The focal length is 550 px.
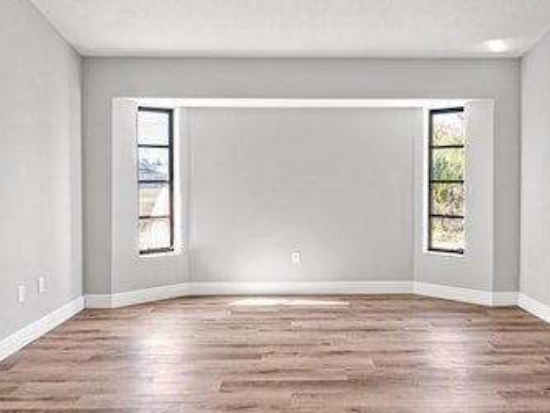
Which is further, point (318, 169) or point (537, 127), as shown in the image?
point (318, 169)

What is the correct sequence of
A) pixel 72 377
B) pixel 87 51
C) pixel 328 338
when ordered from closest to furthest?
pixel 72 377 → pixel 328 338 → pixel 87 51

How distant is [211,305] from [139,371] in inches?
81.6

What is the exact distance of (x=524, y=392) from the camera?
3232 millimetres

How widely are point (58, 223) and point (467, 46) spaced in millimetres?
4210

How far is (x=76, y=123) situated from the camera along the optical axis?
5.54 m

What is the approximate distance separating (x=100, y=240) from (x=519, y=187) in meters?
4.39

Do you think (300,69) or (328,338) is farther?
(300,69)

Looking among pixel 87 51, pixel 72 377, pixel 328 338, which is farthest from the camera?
pixel 87 51

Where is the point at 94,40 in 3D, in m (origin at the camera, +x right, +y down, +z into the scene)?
(-1.69, -1.56, 5.21)

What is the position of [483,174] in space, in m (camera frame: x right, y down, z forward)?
(2.25, -0.34, 5.76)

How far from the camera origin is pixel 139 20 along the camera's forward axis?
15.4ft

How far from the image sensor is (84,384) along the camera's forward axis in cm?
354

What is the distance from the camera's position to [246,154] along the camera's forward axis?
6399 mm

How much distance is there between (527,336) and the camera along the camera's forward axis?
4.46 m

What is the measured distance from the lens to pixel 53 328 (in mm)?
4924

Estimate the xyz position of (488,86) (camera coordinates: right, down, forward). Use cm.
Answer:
(225, -126, 560)

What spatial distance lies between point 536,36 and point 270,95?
8.59 ft

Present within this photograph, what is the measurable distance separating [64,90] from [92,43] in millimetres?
533

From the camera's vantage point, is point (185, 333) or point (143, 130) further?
point (143, 130)

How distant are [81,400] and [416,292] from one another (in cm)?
418

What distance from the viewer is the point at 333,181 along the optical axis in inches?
252

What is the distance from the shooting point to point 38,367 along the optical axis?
3.87m
